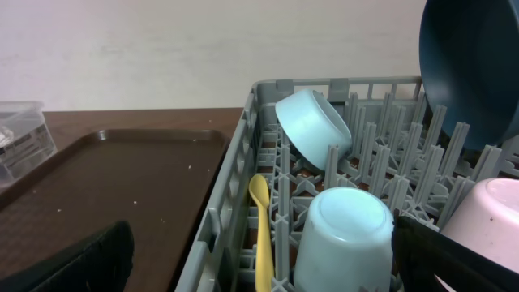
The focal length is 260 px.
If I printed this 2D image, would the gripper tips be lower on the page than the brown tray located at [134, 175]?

Yes

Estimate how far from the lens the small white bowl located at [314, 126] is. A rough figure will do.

32 cm

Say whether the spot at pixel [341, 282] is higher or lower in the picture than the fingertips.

Lower

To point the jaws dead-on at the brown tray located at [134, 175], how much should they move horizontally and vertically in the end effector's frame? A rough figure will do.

20 cm to the left and 14 cm down

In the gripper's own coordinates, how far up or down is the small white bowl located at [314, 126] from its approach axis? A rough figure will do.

4 cm down

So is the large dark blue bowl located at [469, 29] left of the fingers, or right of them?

Right

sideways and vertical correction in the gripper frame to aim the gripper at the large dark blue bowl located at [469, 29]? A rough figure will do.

26 cm to the right and 7 cm up

